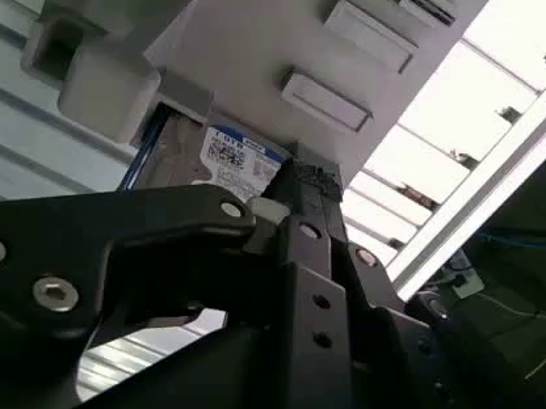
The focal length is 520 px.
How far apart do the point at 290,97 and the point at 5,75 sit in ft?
0.594

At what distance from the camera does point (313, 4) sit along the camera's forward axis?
0.978 ft

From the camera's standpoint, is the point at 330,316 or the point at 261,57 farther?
the point at 261,57

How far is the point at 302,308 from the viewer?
0.088 m

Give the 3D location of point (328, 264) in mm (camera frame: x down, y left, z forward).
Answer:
(13, -12, 113)

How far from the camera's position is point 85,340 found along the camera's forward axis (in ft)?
0.224

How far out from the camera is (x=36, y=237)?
3.06 inches

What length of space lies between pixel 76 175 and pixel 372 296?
30.2cm

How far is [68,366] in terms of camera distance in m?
0.069

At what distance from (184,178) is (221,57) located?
0.105m

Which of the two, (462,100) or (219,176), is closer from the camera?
(219,176)

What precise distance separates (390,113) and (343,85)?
0.118ft

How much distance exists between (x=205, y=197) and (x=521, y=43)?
0.279 meters

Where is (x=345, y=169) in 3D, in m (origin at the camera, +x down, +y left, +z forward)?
(-0.023, -0.049, 0.352)

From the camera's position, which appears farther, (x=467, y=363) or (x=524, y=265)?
(x=524, y=265)

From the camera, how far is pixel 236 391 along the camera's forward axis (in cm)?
7.6

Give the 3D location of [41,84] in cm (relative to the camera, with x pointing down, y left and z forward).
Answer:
(-7.6, 14.7, 33.2)

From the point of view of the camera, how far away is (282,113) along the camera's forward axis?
33.1 centimetres

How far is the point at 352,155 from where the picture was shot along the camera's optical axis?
1.136 ft

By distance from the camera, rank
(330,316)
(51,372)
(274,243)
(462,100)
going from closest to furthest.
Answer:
(51,372) → (330,316) → (274,243) → (462,100)

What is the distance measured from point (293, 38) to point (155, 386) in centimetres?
26.8

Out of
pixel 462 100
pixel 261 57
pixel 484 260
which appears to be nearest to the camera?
pixel 261 57

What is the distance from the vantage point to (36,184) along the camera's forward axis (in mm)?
369
